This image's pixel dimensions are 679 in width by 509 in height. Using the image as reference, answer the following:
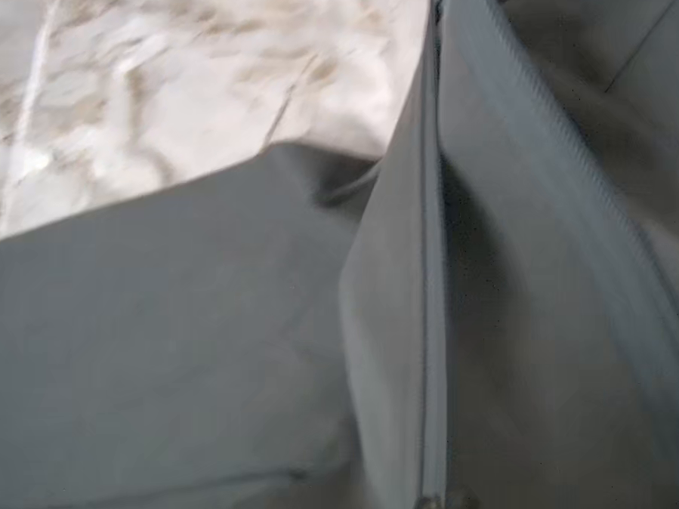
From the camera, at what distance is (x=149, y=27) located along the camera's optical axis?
295mm

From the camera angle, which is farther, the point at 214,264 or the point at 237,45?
the point at 237,45

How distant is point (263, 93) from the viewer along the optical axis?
0.856ft

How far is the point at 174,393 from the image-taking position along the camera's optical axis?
227 mm

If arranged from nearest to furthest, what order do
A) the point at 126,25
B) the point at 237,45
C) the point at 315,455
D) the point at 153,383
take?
1. the point at 315,455
2. the point at 153,383
3. the point at 237,45
4. the point at 126,25

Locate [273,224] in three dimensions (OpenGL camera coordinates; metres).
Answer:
(-0.026, 0.013, -0.234)

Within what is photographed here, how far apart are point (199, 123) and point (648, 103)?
209 millimetres

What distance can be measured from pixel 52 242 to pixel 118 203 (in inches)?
1.37

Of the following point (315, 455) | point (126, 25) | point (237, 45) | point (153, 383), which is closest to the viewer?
point (315, 455)

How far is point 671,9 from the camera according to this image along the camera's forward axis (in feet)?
0.602

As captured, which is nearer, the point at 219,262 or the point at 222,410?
the point at 222,410

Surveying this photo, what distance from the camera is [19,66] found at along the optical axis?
1.039 ft

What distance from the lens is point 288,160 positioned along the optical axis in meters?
0.239

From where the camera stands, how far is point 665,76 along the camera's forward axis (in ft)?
0.603

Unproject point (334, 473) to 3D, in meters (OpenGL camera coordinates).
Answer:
(0.000, -0.075, -0.194)

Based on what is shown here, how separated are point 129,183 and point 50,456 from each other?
115mm

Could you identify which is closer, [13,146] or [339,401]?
[339,401]

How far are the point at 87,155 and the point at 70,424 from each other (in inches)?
4.77

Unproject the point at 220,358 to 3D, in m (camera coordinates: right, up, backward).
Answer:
(-0.046, -0.039, -0.225)

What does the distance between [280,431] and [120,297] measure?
0.321ft

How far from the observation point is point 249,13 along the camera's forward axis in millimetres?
277

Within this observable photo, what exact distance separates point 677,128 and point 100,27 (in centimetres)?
29.9

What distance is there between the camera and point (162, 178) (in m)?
0.266
